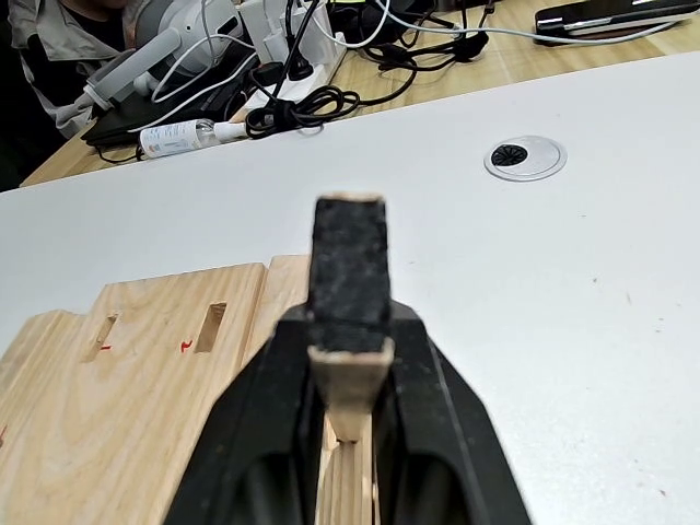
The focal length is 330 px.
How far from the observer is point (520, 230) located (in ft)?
0.748

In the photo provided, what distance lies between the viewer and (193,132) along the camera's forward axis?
1.390 ft

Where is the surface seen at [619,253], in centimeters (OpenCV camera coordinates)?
(16.1, -1.7, 19.9)

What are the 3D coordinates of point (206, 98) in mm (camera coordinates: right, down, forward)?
(-215, -273, 499)

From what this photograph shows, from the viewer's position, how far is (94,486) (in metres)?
0.167

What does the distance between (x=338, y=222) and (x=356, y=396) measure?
3.6 centimetres

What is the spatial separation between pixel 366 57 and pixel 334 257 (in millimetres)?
564

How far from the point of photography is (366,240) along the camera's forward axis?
63 mm

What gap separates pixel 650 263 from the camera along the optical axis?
0.624 feet

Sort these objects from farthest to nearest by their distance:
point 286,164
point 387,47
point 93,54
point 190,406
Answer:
point 93,54
point 387,47
point 286,164
point 190,406

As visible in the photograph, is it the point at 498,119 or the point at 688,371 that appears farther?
the point at 498,119

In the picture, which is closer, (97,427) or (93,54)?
(97,427)

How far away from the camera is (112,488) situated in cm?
16.4

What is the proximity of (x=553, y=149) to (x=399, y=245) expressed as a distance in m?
0.150

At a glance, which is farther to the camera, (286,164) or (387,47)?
(387,47)

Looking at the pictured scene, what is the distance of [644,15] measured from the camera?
355mm

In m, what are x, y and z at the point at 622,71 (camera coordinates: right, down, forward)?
(0.257, -0.197, 0.308)

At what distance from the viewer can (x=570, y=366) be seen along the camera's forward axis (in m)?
0.169

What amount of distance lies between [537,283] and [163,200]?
38.3 cm

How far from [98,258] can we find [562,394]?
0.410m

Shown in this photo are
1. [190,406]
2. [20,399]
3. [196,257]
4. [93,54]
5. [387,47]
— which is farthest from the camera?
[93,54]

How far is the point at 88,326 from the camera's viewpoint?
24.3 centimetres

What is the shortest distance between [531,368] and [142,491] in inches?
7.96
